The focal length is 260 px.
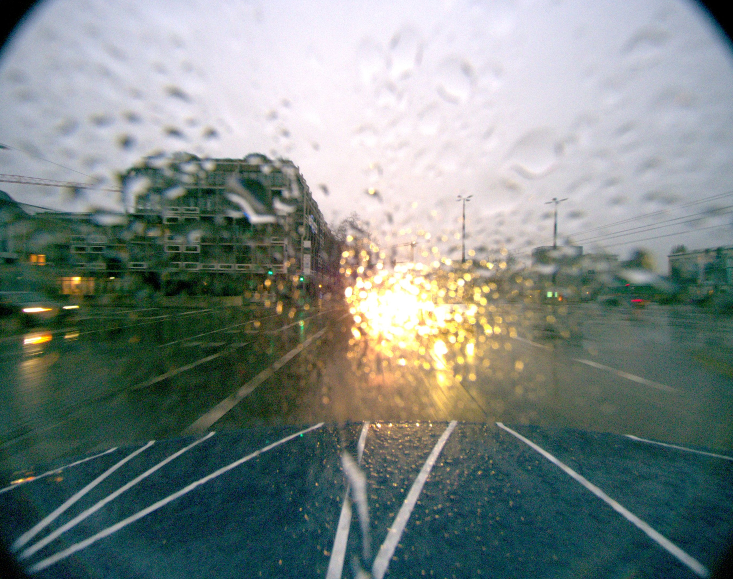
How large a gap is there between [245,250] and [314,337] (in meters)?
34.3

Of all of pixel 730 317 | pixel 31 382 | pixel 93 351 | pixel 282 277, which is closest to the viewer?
pixel 31 382

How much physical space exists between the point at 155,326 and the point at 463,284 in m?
32.7

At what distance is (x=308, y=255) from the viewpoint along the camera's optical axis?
38985 mm

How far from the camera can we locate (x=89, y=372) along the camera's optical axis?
5405 mm

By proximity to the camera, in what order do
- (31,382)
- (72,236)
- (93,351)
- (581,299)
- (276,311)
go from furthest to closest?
(581,299) → (276,311) → (93,351) → (72,236) → (31,382)

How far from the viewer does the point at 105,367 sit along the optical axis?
578 centimetres

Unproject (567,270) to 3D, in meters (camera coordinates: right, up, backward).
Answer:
(48.93, 5.29, -62.97)

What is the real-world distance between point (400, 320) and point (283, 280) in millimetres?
35746

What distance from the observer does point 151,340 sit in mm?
8787

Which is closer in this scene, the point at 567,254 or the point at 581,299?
the point at 581,299

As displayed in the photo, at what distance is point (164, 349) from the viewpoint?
7569mm

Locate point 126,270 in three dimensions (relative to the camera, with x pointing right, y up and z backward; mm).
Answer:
(-36723, 3269, -39141)

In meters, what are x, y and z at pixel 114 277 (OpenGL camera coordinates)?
(-39.71, 2.40, -40.36)

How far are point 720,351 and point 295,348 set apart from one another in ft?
35.8

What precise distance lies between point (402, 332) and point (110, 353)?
29.5ft

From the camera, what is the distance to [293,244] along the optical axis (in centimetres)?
3843

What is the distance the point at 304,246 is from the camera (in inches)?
1538

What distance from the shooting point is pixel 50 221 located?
21.6ft

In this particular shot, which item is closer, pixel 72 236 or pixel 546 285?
pixel 72 236

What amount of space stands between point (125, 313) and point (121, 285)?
34219 millimetres

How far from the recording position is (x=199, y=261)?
40.6 m

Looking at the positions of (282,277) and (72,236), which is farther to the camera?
(282,277)
